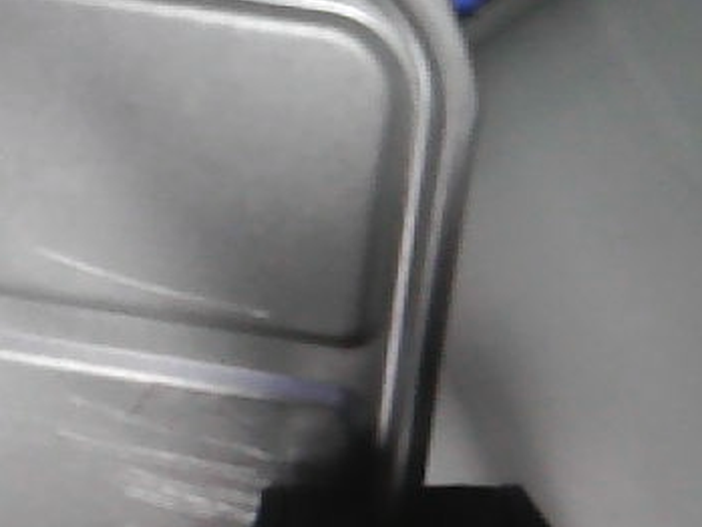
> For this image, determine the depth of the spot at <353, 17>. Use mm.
109 millimetres.
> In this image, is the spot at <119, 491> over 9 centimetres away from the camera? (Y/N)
Y.
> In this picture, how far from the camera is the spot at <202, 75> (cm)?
11.7 centimetres.
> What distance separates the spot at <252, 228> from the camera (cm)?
12.0 centimetres.
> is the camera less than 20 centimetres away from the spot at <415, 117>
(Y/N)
Y.
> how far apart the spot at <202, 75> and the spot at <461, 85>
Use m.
0.032 metres.
